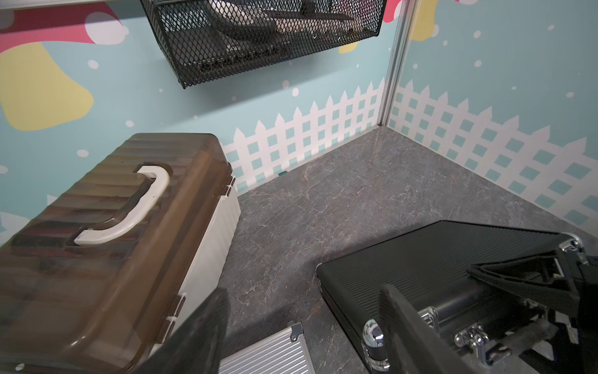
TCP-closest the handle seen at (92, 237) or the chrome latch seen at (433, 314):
The chrome latch
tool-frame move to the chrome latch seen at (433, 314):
Right by 13.0 cm / down by 11.8 cm / forward by 6.8 cm
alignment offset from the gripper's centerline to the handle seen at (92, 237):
Left by 24.0 cm / down by 7.3 cm
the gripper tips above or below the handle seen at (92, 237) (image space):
Below
